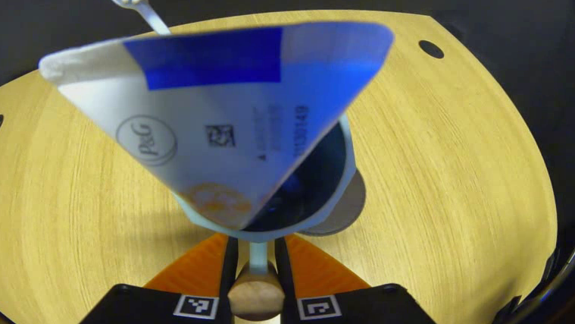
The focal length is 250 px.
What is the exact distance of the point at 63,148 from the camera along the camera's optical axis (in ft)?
0.780

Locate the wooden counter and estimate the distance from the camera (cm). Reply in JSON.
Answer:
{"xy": [69, 217], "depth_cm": 20.5}

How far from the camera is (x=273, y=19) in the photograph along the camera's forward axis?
348 millimetres

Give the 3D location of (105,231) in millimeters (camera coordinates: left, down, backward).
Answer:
(198, 100, -208)

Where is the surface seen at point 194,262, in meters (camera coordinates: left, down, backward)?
(0.040, 0.054, -0.097)

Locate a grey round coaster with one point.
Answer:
(348,209)

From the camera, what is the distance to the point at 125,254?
201 mm

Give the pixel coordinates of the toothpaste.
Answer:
(220,110)

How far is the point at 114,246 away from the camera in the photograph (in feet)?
0.666

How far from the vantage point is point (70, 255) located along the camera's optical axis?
0.187 meters

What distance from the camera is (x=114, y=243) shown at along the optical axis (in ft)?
0.672

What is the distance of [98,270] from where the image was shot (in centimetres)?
18.8

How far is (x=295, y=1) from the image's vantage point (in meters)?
0.333
